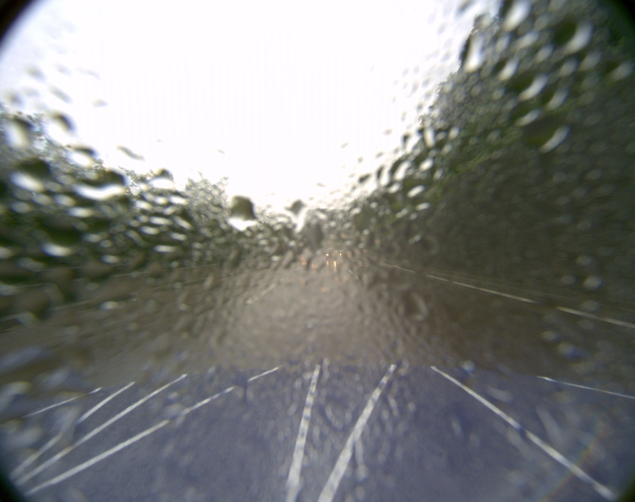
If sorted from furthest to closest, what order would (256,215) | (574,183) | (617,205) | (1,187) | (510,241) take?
(256,215), (1,187), (510,241), (574,183), (617,205)

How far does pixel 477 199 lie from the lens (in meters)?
11.9

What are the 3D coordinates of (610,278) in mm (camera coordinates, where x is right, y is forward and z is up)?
(7386, 5646, -639)

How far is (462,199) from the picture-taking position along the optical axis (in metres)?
13.4

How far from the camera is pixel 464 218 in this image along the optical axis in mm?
12803

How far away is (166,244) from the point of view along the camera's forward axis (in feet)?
57.3

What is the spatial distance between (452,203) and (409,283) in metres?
7.78

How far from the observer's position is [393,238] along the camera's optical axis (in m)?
27.9

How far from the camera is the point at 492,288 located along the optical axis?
8499mm

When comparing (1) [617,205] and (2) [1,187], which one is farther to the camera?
(2) [1,187]

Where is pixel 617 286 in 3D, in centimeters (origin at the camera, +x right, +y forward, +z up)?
(746, 557, -82)

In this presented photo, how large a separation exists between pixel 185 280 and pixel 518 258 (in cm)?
1519

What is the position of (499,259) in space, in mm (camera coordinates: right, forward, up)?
(7704, 9478, -261)

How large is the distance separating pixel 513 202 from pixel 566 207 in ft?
7.89

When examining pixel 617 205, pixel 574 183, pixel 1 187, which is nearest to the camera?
pixel 617 205

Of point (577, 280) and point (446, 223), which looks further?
point (446, 223)

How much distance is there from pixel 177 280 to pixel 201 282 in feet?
4.12

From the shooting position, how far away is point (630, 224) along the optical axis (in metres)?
5.57

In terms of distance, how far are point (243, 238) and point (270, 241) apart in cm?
912

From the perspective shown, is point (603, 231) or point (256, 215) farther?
point (256, 215)

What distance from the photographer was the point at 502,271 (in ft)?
30.0

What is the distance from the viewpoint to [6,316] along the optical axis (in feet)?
18.7

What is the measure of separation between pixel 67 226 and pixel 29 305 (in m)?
12.3
